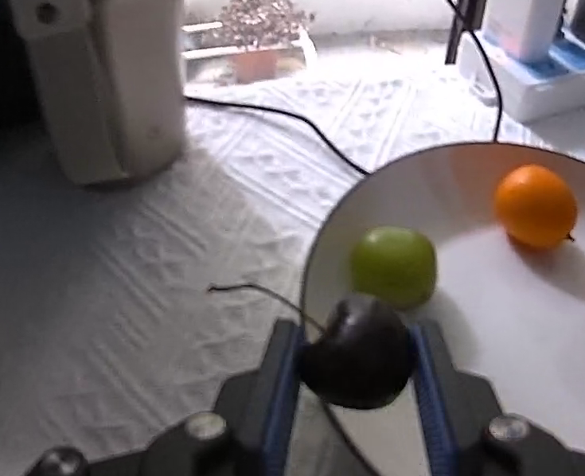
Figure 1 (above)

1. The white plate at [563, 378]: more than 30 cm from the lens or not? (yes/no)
No
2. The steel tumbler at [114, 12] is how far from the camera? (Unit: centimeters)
15.8 cm
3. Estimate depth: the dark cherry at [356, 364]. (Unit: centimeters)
10.8 cm
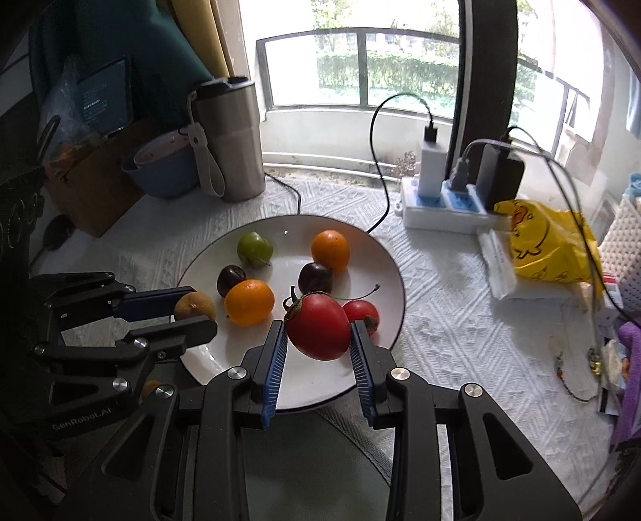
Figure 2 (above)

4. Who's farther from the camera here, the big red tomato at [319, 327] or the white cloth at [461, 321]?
The white cloth
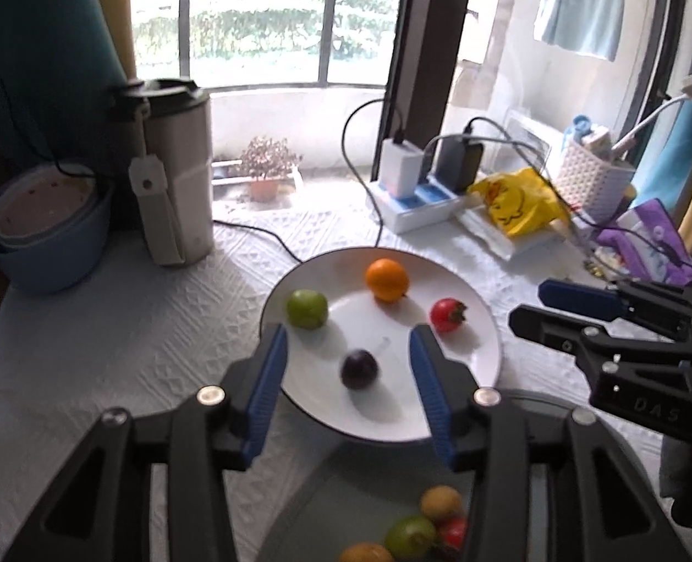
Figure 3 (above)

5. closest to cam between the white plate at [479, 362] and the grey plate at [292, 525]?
The grey plate
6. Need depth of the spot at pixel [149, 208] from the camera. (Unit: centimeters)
22.2 cm
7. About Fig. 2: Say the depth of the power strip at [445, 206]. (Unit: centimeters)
23.2 cm
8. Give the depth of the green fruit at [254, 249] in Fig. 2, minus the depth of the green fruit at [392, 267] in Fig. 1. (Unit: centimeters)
4.6 cm
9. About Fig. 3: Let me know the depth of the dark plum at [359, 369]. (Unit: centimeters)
21.1 cm
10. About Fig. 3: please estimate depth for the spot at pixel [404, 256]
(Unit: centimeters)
29.9 cm
